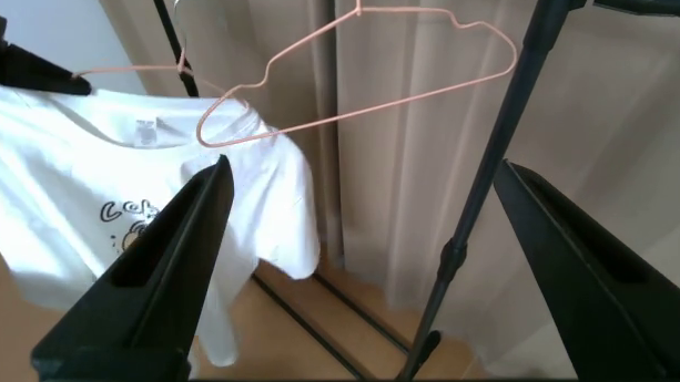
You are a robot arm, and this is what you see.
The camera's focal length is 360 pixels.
Give me the range from the camera to the surface at (560, 50).
A: 146.5 centimetres
B: 99.5 centimetres
C: 45.9 centimetres
D: 67.6 centimetres
=> C
depth of the surface at (246, 326)
A: 72.0 centimetres
B: 125.6 centimetres
=> B
Compared with the surface at (619, 187), is the surface at (336, 344) closer to the camera?
A: No
B: Yes
=> A
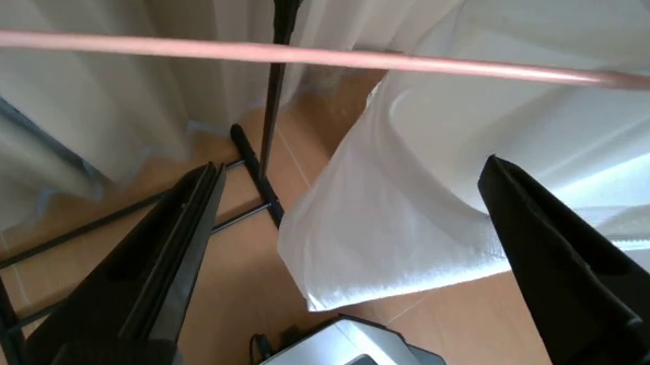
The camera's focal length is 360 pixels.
Give me the range from the camera to the surface at (68, 190).
A: 98.7 centimetres
B: 193.4 centimetres
=> A
depth of the surface at (480, 330)
A: 73.7 centimetres
B: 120.9 centimetres
=> B
Compared with the surface at (234, 150), is the surface at (31, 58) closer to the camera?
A: No
B: Yes
=> B
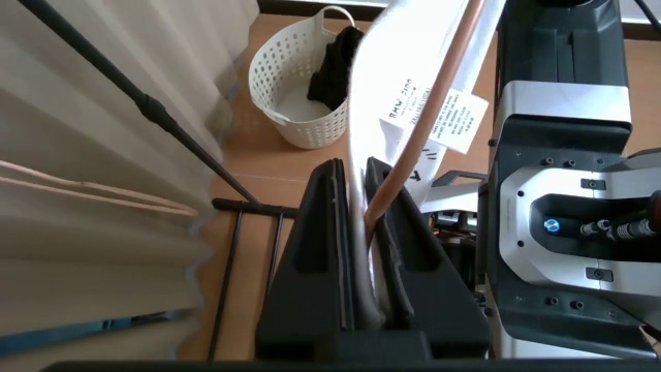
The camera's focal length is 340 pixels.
Give me the range from the camera to the surface at (649, 110).
A: 140.4 centimetres
B: 80.2 centimetres
=> A
depth of the surface at (585, 345)
A: 36.1 centimetres
B: 66.8 centimetres
C: 229.3 centimetres
D: 123.8 centimetres
=> A
Compared with the surface at (604, 350), is the surface at (607, 142) closer to the camera?
A: Yes
B: No
=> B
